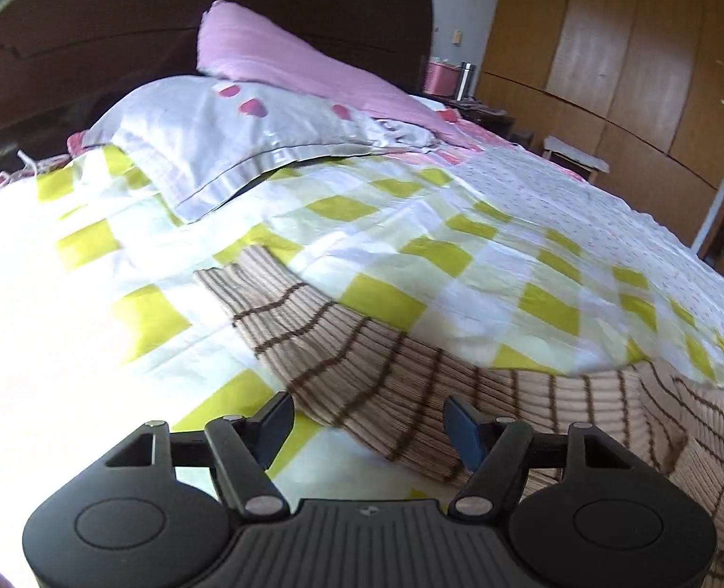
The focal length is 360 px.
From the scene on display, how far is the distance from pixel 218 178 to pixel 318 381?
246mm

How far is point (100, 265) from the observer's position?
0.225 meters

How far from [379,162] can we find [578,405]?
17.43 inches

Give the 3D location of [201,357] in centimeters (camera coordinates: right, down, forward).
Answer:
(-9.4, 3.6, 19.1)

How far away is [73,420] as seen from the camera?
13.5cm

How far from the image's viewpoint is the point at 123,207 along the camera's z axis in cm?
28.9

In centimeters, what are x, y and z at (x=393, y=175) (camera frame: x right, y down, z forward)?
(4.2, -16.5, 47.3)

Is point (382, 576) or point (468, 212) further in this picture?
point (468, 212)

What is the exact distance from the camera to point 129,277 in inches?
8.88

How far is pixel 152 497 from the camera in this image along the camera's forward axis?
0.174 feet

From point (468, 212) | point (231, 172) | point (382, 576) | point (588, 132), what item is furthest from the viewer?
point (588, 132)

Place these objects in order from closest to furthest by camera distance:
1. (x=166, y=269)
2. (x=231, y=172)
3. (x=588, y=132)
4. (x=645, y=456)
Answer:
1. (x=645, y=456)
2. (x=166, y=269)
3. (x=231, y=172)
4. (x=588, y=132)

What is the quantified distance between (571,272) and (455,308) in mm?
207

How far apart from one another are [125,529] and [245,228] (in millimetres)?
280

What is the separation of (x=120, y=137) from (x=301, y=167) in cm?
24.7

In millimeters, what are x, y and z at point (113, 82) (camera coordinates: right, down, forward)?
(-441, -386, 432)

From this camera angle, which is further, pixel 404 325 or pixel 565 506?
pixel 404 325

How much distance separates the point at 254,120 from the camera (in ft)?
1.208

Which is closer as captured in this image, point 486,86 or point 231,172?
point 231,172

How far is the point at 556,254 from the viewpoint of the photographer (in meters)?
0.390

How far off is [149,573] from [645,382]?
31.3 cm

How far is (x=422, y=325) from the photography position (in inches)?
8.96

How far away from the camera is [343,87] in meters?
0.601
